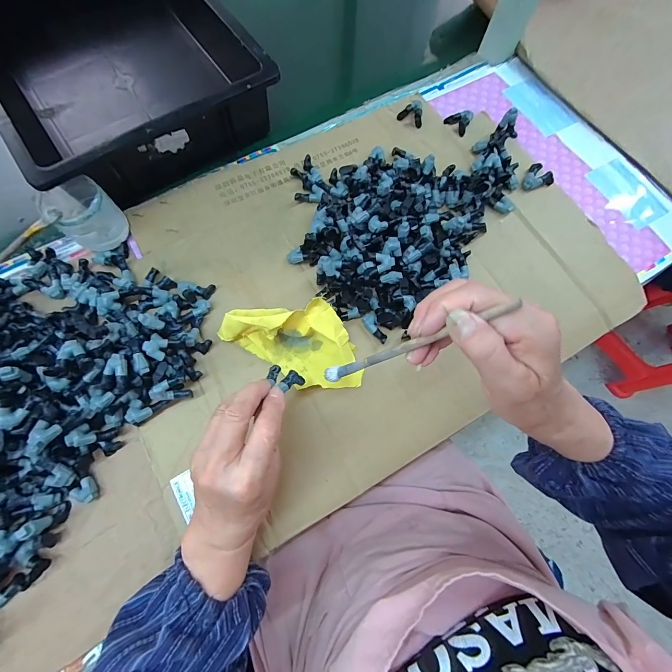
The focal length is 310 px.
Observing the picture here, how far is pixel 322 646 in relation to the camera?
31.8 centimetres

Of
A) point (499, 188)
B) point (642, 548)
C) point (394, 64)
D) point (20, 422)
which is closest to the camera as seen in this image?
point (642, 548)

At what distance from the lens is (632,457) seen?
0.221 metres

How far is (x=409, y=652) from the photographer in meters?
0.238

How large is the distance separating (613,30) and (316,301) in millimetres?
742

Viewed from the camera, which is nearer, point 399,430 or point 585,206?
point 399,430

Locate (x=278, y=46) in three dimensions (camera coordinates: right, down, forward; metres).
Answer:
(-0.138, -0.693, 0.752)

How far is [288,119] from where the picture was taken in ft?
2.880

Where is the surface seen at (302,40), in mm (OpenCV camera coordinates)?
(-80, -705, 751)

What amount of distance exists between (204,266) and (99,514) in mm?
290

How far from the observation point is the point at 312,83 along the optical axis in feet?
2.718

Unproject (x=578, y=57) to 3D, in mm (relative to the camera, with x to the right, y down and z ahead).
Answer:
(422, -484, 547)

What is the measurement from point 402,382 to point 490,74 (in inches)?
20.76

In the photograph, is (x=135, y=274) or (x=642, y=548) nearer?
(x=642, y=548)

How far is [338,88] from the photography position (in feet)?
2.827

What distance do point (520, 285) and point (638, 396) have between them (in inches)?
48.85

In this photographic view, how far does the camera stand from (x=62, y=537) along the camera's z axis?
31.1 centimetres

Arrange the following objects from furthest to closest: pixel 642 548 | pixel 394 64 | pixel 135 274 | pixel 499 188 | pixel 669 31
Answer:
pixel 394 64 → pixel 669 31 → pixel 499 188 → pixel 135 274 → pixel 642 548

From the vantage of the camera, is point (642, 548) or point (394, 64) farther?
point (394, 64)

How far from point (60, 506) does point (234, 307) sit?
264mm

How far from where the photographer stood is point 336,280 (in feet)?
1.231

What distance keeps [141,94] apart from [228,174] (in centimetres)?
21.1

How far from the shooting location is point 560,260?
0.409 m
